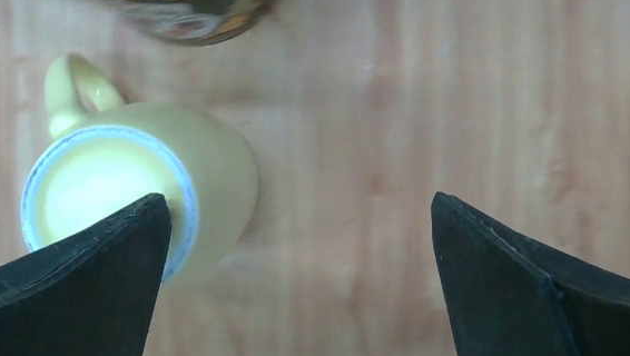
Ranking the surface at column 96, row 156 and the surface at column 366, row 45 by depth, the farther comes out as the surface at column 366, row 45.
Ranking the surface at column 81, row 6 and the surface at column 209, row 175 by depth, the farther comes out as the surface at column 81, row 6.
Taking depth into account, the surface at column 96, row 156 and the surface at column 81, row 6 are 13.9cm apart.
